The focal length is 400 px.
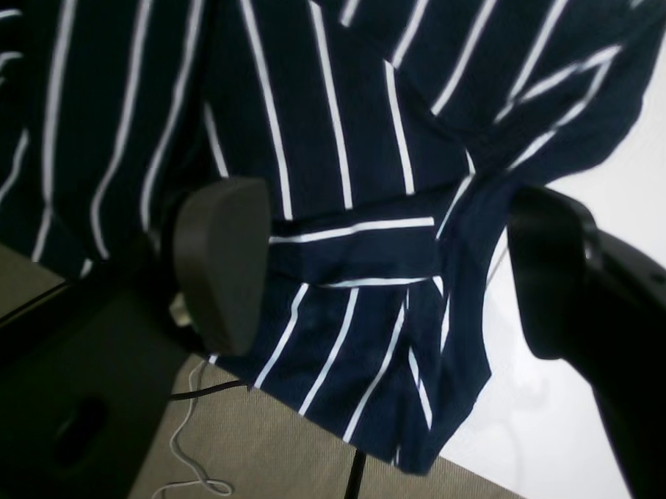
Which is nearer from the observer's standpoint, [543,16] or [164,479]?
[543,16]

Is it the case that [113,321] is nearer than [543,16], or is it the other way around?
[113,321]

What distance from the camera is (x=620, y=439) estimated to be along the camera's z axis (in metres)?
0.06

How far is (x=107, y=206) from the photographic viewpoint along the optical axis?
0.19 metres

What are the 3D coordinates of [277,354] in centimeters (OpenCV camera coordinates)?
(-2.7, 5.2, 20.6)

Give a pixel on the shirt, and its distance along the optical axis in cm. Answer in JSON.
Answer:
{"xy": [355, 201], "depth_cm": 17.5}

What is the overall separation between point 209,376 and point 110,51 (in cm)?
107.8

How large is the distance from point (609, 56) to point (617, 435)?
147 millimetres

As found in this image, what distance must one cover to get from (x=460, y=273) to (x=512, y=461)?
11.4cm

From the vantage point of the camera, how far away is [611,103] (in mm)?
156

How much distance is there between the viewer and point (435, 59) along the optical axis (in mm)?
164

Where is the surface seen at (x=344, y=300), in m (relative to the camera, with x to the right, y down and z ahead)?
(0.006, 0.024, 0.188)

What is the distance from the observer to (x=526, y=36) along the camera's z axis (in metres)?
0.15

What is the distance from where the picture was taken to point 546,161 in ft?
0.55

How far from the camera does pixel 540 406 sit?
0.20m

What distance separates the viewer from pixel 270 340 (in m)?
0.20

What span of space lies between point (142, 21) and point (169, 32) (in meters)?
0.01
